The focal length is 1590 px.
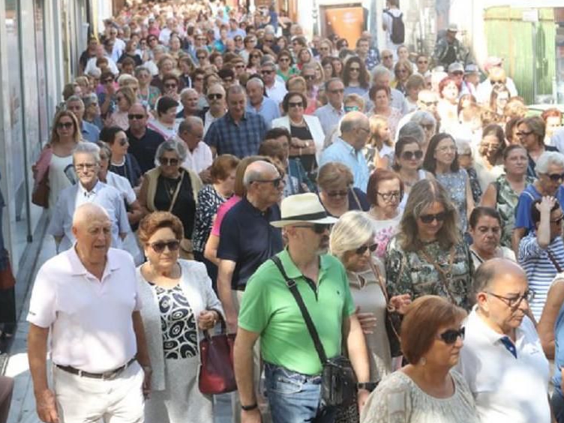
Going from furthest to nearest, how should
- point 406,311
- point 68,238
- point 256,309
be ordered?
point 68,238
point 256,309
point 406,311

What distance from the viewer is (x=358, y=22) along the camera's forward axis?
4450 cm

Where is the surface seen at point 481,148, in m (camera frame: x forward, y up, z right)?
(12.99, 0.51, 1.63)

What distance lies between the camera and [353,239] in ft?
25.7

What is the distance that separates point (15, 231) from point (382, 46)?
2292 cm

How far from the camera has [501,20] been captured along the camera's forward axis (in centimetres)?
3368

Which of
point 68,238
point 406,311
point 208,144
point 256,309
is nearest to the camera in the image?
point 406,311

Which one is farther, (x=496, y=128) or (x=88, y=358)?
(x=496, y=128)

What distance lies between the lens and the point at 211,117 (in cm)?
1691

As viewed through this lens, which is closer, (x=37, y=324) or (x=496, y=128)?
(x=37, y=324)

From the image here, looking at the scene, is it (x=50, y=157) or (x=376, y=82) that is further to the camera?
(x=376, y=82)

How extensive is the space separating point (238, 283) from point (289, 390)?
6.48ft

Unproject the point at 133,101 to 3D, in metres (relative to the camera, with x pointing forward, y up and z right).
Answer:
(16.92, 1.17, -1.58)

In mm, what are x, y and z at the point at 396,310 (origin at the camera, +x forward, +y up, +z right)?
(7940, -493, 572)

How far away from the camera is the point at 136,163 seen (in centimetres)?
1366

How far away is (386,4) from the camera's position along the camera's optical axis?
37477 millimetres

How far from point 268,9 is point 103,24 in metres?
8.50

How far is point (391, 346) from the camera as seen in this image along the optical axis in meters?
8.05

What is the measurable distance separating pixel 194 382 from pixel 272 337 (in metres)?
1.02

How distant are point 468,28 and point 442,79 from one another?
60.0ft

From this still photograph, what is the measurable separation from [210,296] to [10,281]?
192 inches

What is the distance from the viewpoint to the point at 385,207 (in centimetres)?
962

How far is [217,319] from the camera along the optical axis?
26.3ft
